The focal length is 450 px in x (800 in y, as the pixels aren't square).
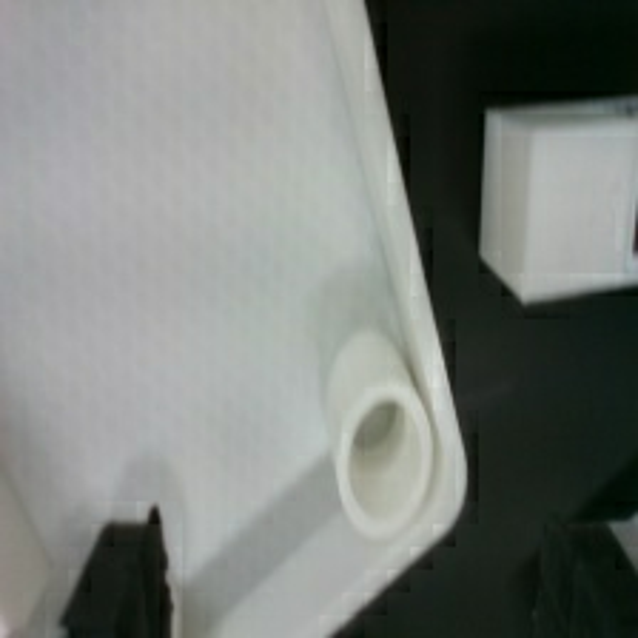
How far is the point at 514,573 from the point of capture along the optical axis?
21.4 cm

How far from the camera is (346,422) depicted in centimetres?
15.4

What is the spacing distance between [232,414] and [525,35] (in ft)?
0.443

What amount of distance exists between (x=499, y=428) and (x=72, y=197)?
175 millimetres

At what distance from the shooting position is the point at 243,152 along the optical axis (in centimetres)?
15.6

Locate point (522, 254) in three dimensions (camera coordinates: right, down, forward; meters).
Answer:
(0.067, -0.011, 0.152)

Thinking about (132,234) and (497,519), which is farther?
(497,519)

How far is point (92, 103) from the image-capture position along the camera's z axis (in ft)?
0.478

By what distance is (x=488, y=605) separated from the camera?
21.6 centimetres

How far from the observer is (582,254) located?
15.2cm

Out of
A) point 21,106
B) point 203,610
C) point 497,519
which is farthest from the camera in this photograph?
point 497,519

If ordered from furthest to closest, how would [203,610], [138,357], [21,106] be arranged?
[203,610] > [138,357] > [21,106]

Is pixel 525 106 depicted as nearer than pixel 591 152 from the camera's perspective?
No

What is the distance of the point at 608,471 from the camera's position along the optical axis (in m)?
0.211

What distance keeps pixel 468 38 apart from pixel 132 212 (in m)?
0.123

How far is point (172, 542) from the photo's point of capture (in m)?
0.179

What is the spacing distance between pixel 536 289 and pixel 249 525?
12.0cm

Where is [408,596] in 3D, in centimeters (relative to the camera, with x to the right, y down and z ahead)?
(3.9, 7.3, 20.7)

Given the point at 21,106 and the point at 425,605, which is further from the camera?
the point at 425,605

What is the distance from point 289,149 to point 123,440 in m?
0.086

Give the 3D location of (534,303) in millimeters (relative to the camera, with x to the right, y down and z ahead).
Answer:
(88, -2, 188)

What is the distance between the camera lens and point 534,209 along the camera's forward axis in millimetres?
148

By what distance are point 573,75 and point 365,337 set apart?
96 millimetres
